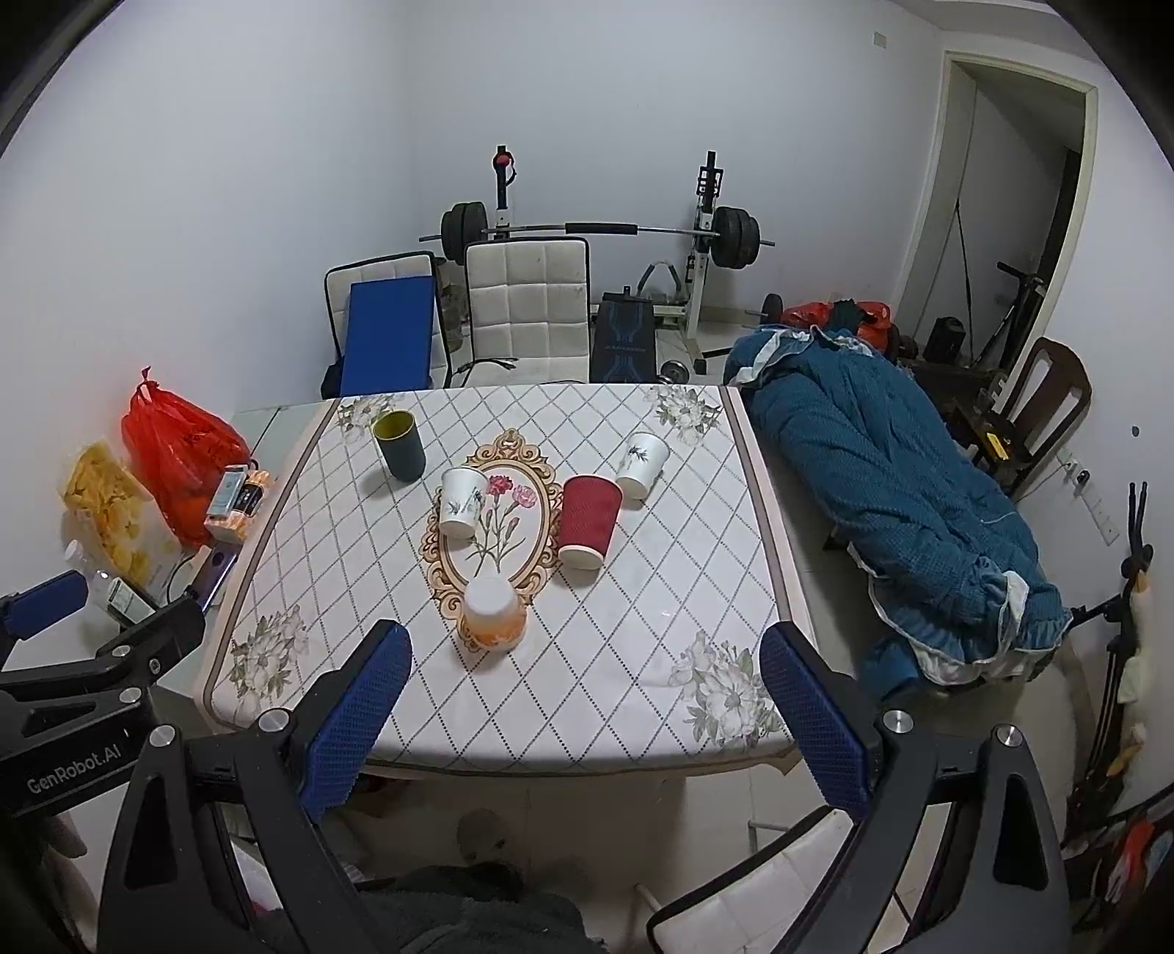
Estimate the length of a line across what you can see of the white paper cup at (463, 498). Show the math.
Real span ≈ 10.7 cm
Edges: (461, 539), (466, 466)
Span in the image = √((466 - 461)² + (539 - 466)²) = 73 px
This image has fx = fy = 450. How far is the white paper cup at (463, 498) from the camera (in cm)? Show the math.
Depth = focal length · real span / span in the image = 450 · 10.7 / 73 = 66.0 cm
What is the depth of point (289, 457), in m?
0.782
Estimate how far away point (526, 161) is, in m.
1.814
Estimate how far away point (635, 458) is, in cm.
69.1
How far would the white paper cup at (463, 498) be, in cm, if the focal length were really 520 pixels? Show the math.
Depth = focal length · real span / span in the image = 520 · 10.7 / 73 = 76.2 cm
